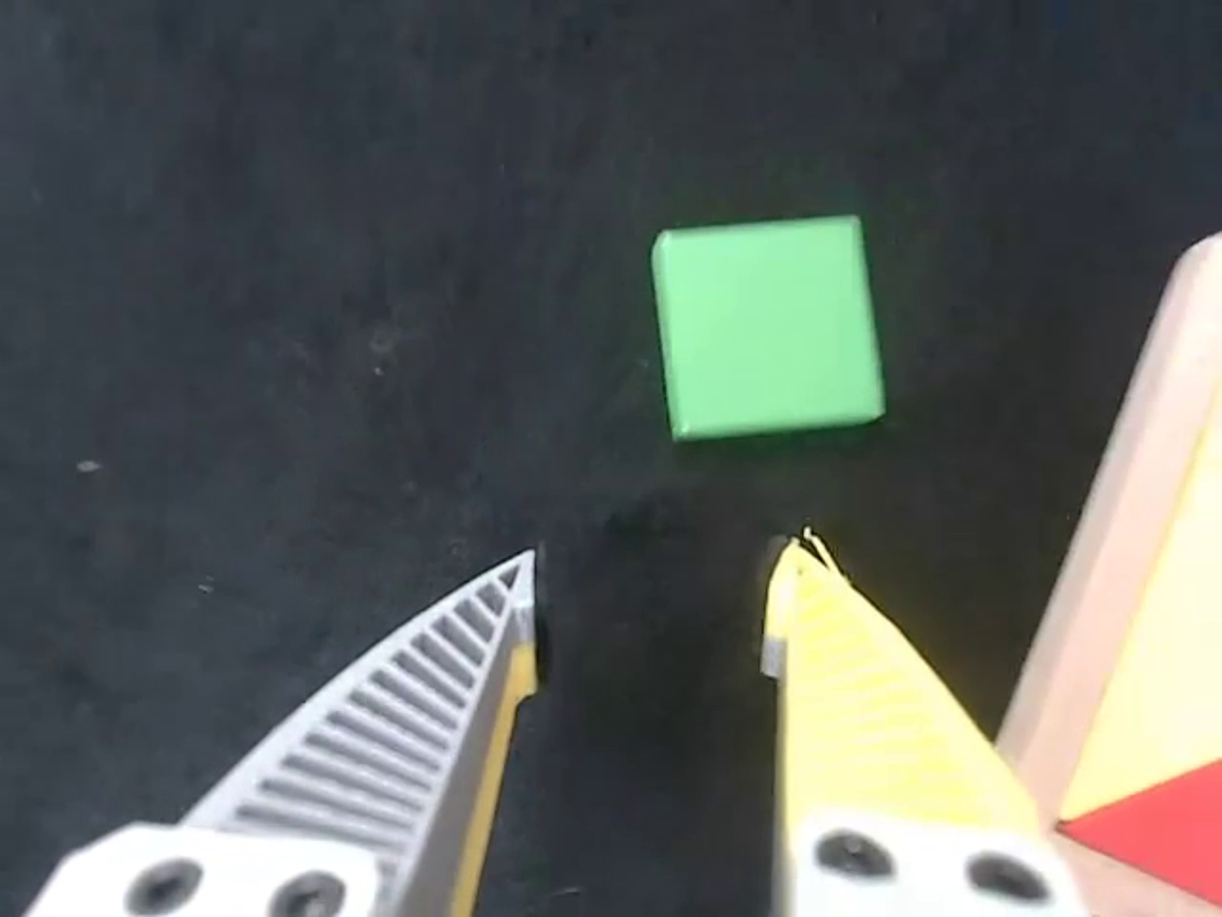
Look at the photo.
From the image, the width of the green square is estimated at 0.036 m.
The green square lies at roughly 0.145 m from the camera.
